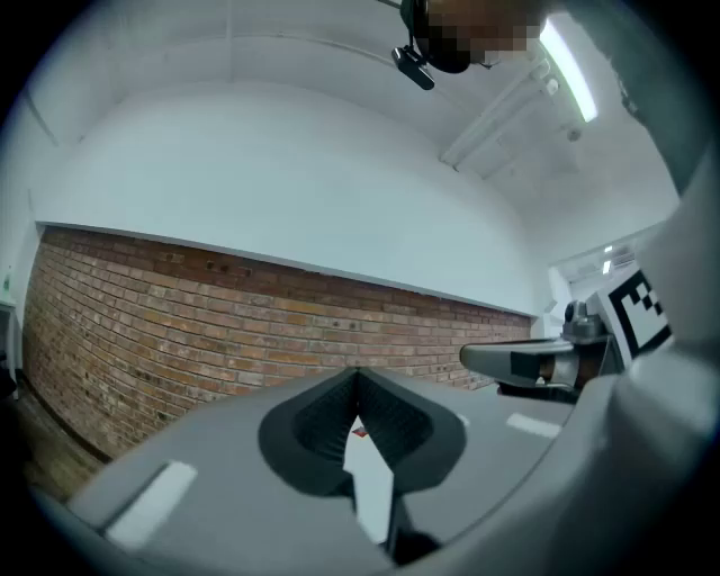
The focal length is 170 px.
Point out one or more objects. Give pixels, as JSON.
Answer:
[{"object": "strip light", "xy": [568, 69]}]

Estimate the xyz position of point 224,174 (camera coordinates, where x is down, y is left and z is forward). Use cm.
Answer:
(-52.5, 62.9, 57.9)

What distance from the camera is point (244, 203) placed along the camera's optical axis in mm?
598

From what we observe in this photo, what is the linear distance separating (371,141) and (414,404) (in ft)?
4.599

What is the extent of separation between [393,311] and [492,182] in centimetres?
226.6

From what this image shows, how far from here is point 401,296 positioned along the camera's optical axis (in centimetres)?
94.1

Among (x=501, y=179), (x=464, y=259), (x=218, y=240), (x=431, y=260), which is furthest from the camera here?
(x=501, y=179)

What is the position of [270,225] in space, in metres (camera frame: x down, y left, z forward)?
(-0.253, 0.362, 0.624)

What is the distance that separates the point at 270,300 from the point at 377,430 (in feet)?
2.414

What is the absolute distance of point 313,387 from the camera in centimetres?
7.4

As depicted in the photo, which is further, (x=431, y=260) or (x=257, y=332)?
(x=431, y=260)

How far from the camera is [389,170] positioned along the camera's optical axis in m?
0.948

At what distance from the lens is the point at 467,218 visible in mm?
1164

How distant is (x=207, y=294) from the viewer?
59.8 cm

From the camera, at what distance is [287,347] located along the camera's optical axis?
0.684 m

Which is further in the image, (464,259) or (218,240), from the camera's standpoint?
(464,259)

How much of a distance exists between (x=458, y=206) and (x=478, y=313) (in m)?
0.862

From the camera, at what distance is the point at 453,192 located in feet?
3.867
